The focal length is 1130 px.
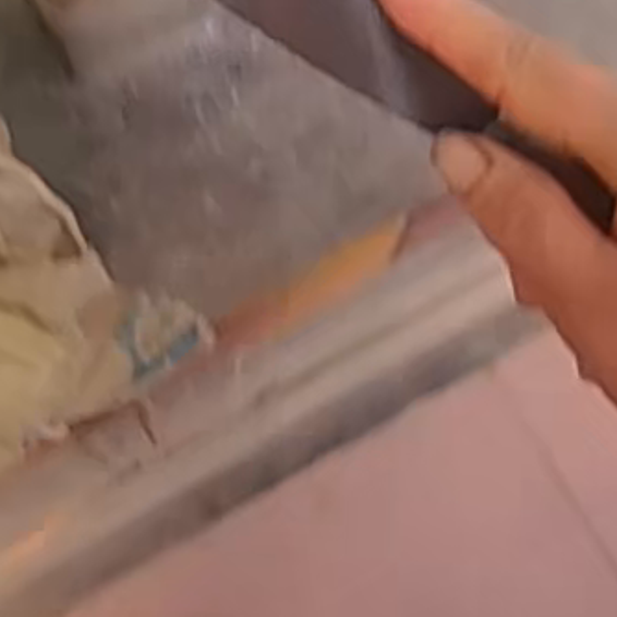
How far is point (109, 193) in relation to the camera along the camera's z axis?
0.426 m

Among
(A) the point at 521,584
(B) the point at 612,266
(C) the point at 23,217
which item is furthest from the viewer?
(A) the point at 521,584

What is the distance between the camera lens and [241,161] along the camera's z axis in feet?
1.414

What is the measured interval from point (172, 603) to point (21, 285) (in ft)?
3.940

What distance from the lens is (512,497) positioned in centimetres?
144.3

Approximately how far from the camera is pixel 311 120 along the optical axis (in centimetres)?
43.4

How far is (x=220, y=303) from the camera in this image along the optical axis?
425 millimetres

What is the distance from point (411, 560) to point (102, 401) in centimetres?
118.2

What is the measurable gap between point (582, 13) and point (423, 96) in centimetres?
19.2

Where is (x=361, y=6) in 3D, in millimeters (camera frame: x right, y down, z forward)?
(13, -77, 286)

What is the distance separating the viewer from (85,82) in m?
0.429

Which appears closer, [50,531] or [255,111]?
[255,111]

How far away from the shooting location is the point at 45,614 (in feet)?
4.737

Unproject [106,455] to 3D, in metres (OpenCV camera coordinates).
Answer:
(-0.185, 0.134, 1.021)

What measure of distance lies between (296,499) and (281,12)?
1239 mm

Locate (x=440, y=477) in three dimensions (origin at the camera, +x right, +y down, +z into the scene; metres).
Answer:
(0.169, 0.218, 1.464)

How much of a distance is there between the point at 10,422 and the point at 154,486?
1182 millimetres

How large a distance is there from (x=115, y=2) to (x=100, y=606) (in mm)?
1153

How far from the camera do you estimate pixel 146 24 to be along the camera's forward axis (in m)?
0.434

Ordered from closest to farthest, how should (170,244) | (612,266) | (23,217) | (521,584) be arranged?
(612,266)
(23,217)
(170,244)
(521,584)

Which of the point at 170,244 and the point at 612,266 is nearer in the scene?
the point at 612,266

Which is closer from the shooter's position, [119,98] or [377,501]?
[119,98]

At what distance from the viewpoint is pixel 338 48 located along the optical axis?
0.943 feet
